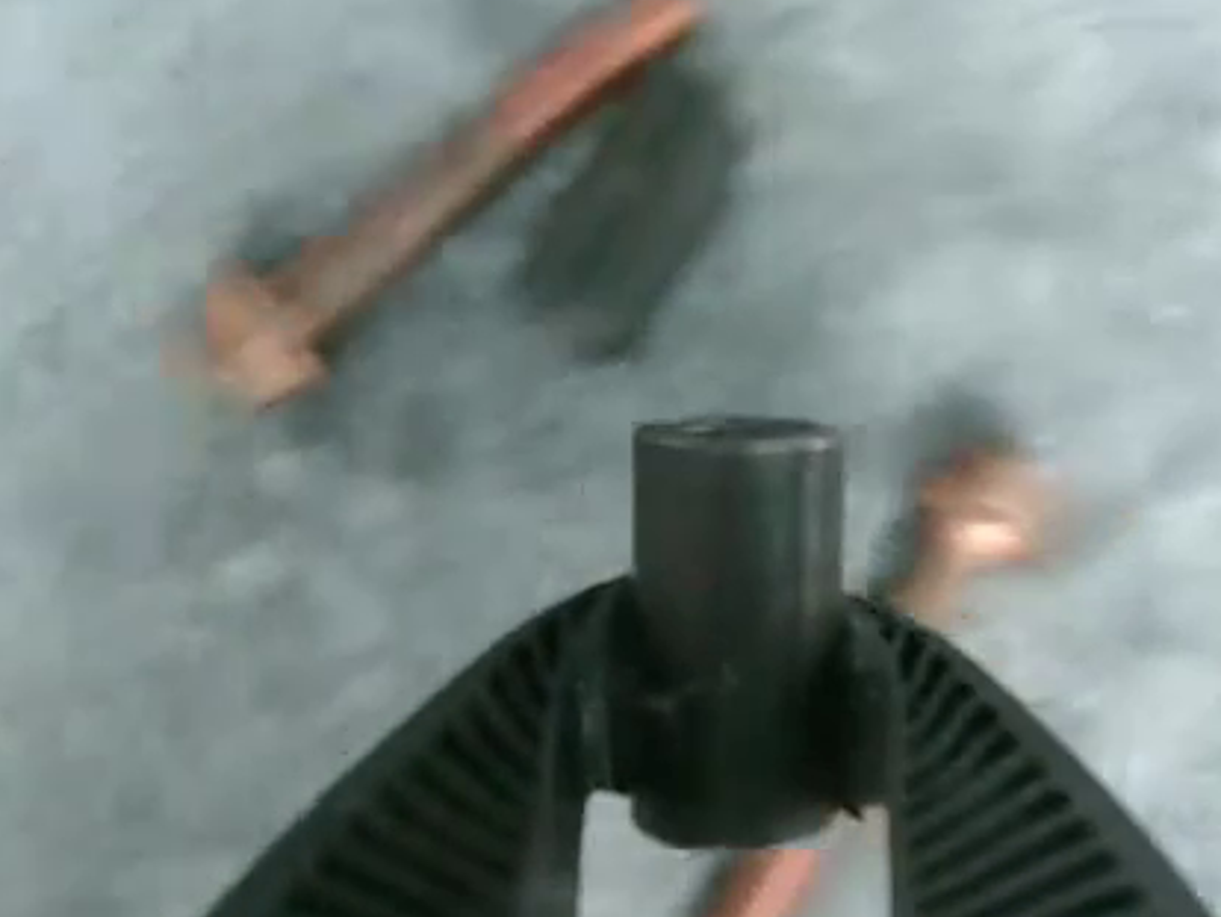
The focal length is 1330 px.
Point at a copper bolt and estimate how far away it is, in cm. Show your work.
Position in the image: (263, 319)
Endpoints: (214, 368), (694, 25)
Span in the image = √((694 - 214)² + (368 - 25)²) = 590 px
True span ≈ 7.5 cm
Distance = focal length · true span / span in the image = 1330 · 7.5 / 590 = 16.9 cm
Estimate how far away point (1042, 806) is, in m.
0.099
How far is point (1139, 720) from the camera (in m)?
0.170
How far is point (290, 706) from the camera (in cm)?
15.8
